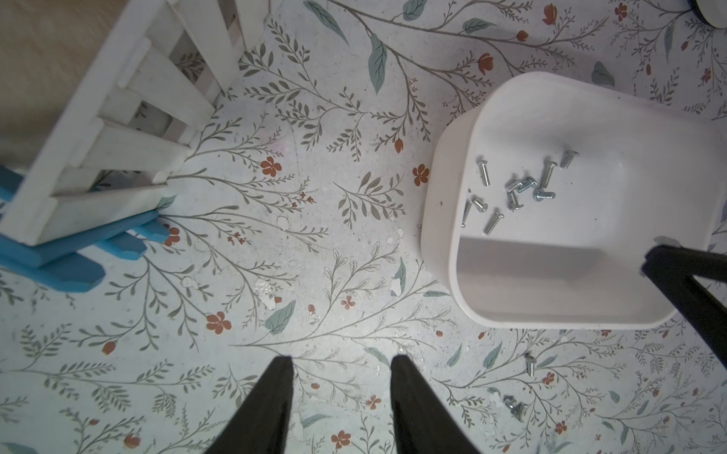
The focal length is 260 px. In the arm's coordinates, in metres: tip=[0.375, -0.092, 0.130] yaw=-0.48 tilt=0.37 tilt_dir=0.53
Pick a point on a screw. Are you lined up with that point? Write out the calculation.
Screw: at (498, 215)
Going straight down, the gripper lands at: (317, 266)
Error right in the image ≈ 0.168 m
Error up in the image ≈ 0.037 m
Image right, in the arm's axes = (cos(yaw), sin(yaw)) = (cos(-0.48), sin(-0.48)) = (0.887, -0.462)
Image up, in the arm's axes = (-sin(yaw), cos(yaw)) = (0.462, 0.887)
Move = error right × image right + error up × image up = 0.168 × (0.887, -0.462) + 0.037 × (0.462, 0.887) = (0.166, -0.045) m
New position = tip + move = (0.375, -0.092) + (0.166, -0.045) = (0.541, -0.137) m
Length of the move = √(0.166² + (-0.045)²) = 0.172 m
Lined up (within 0.02 m)? 0.172 ≥ 0.02, so no
